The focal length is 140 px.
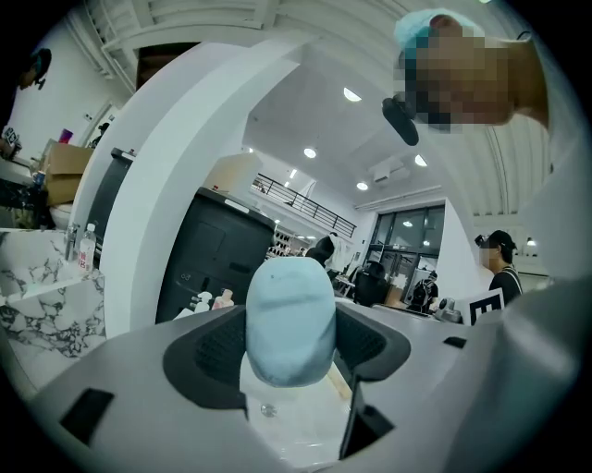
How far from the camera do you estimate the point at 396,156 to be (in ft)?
13.043

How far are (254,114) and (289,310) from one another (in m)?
6.602

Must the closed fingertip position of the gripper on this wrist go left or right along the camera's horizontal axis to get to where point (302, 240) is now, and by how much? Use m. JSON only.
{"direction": "right", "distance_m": 0.329}

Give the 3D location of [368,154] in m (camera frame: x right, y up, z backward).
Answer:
(2.780, 3.105, -4.532)

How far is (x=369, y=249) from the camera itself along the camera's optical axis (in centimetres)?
634.2

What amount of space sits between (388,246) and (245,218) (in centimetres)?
632.3

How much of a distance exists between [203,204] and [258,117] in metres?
5.991

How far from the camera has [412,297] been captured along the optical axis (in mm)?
1993

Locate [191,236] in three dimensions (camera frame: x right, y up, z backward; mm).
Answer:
(-537, -6, -627)

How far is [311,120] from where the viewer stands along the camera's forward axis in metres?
4.081

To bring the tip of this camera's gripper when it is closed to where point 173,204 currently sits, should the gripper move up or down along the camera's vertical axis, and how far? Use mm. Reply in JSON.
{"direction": "up", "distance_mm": 177}

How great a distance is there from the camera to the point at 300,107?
3.691 metres

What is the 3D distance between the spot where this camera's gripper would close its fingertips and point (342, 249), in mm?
1066

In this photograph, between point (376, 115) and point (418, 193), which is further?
point (418, 193)

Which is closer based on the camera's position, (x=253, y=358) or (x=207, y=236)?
(x=253, y=358)

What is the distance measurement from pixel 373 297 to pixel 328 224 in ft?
18.678

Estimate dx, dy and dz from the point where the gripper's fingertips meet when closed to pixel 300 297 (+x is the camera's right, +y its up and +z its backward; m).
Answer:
(-0.005, 0.017, 0.033)

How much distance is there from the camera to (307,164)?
621.6 centimetres

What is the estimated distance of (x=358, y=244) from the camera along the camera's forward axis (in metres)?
6.707

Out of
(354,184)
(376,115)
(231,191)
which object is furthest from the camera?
(354,184)

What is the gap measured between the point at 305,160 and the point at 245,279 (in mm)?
6527

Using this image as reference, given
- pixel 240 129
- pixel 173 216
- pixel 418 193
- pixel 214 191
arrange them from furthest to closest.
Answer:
pixel 418 193, pixel 240 129, pixel 214 191, pixel 173 216

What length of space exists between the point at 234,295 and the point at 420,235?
20.669 feet

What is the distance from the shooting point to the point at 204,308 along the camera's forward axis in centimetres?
40.5

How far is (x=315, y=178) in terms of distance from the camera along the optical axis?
22.225ft

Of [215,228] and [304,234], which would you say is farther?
[304,234]

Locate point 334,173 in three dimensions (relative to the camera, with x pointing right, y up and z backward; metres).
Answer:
(1.833, 2.979, -6.160)
